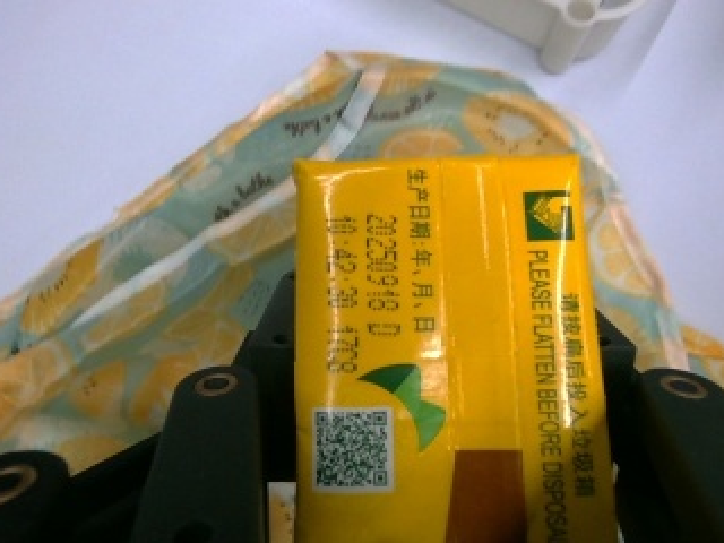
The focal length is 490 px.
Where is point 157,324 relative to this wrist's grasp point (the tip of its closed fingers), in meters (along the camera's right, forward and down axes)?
(-0.084, 0.058, 0.012)

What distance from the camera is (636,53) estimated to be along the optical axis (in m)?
0.25

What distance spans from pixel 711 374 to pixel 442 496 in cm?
18.6

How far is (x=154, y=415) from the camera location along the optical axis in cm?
21.6

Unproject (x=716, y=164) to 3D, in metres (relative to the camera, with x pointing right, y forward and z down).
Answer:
(0.174, 0.234, -0.053)

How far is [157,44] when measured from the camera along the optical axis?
0.27 m

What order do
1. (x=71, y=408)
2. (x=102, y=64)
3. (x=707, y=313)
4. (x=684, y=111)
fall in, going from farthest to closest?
(x=102, y=64)
(x=684, y=111)
(x=707, y=313)
(x=71, y=408)

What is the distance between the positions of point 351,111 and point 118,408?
152 mm

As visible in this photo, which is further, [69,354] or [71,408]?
[71,408]

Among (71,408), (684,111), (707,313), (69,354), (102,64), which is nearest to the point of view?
(69,354)

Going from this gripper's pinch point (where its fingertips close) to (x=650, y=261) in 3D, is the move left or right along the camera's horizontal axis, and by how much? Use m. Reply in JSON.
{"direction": "right", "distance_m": 0.102}

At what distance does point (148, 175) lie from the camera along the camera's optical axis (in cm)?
24.7

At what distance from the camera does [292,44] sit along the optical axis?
0.856ft

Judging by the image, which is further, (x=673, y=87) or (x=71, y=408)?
(x=673, y=87)

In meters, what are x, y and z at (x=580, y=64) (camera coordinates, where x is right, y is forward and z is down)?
(0.114, 0.252, -0.108)

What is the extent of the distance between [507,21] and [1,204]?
27.1cm

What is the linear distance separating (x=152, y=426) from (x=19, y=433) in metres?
0.05

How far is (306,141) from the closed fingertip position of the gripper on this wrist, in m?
0.09

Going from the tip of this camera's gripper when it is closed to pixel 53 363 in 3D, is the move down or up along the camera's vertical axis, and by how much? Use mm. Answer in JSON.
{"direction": "down", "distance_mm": 24}

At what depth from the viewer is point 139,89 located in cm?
25.9

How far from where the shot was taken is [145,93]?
0.847ft

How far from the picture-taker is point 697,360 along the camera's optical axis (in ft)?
0.63

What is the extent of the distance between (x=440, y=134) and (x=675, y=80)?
0.517ft

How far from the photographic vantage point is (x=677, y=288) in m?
0.22

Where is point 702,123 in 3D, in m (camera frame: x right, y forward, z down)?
(0.171, 0.239, -0.074)

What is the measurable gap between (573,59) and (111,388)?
0.888ft

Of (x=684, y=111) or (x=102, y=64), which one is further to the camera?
(x=102, y=64)
